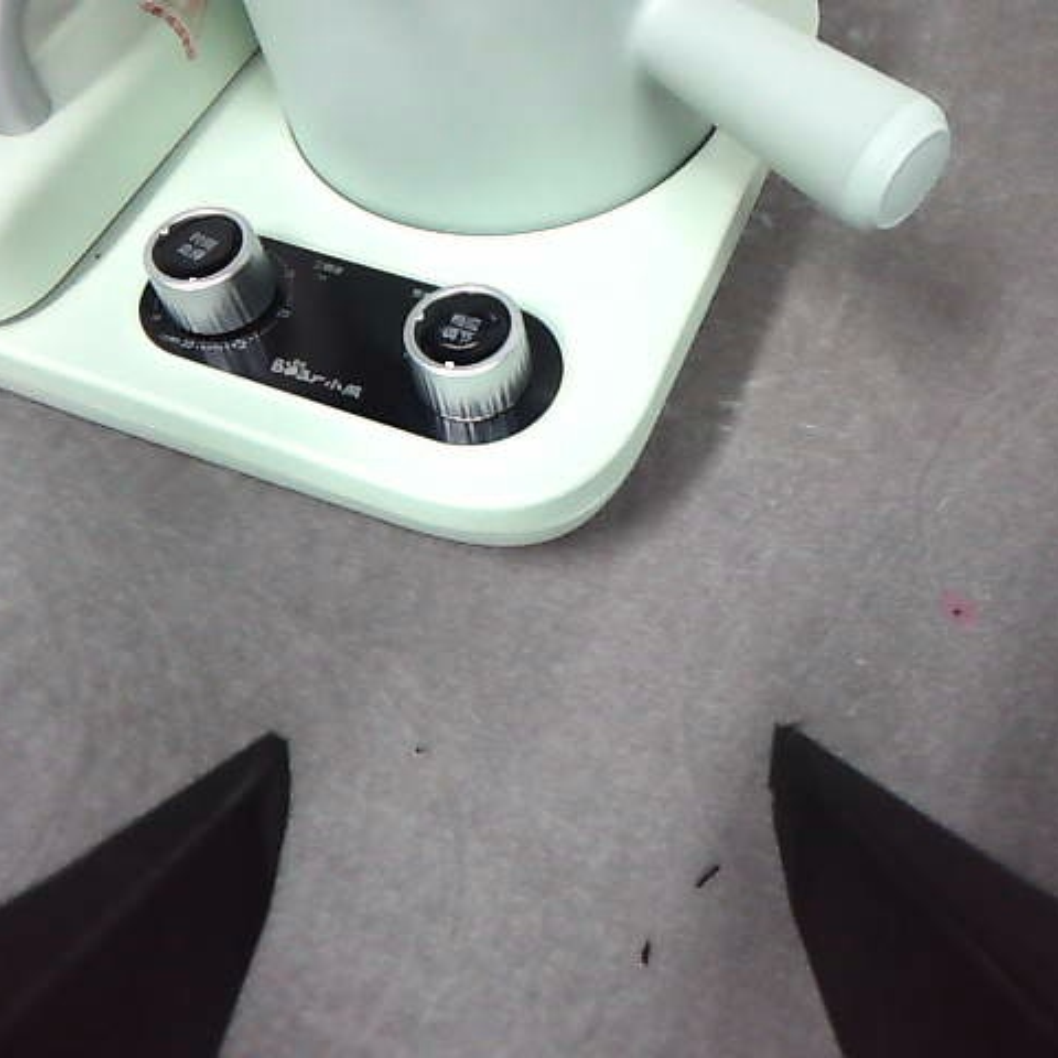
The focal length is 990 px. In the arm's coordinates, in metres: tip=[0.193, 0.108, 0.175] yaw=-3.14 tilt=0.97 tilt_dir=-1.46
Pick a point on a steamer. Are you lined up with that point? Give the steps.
Steamer: pixel (466, 113)
Where the gripper would land if it went straight down: (617, 983)
Offset right in the image ≈ -0.025 m
Offset up in the image ≈ 0.199 m
Image right, in the arm's axes = (cos(yaw), sin(yaw)) = (cos(-3.14), sin(-3.14)) = (-1.000, -0.002)
Image up, in the arm's axes = (-sin(yaw), cos(yaw)) = (0.002, -1.000)
Move = offset right × image right + offset up × image up = -0.025 × (-1.000, -0.002) + 0.199 × (0.002, -1.000) = (0.025, -0.199) m
Target = tip + move = (0.193, 0.108) + (0.025, -0.199) = (0.218, -0.091) m
Length of the move = √(0.025² + (-0.199)²) = 0.201 m
Lined up (within 0.02 m)? 0.201 ≥ 0.02, so no
